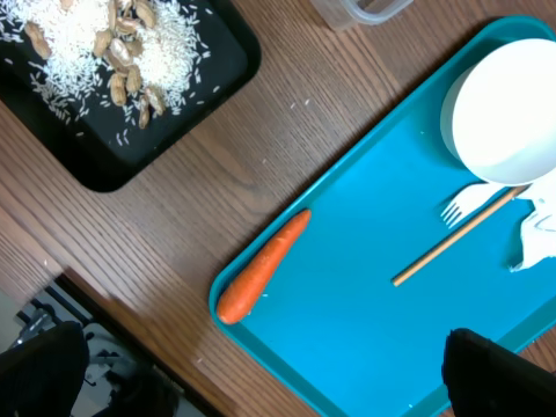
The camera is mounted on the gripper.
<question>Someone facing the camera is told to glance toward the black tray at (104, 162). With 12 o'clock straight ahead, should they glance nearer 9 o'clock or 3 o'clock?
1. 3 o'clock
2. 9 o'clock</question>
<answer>1</answer>
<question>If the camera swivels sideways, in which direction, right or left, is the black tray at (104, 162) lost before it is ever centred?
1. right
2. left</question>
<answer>1</answer>
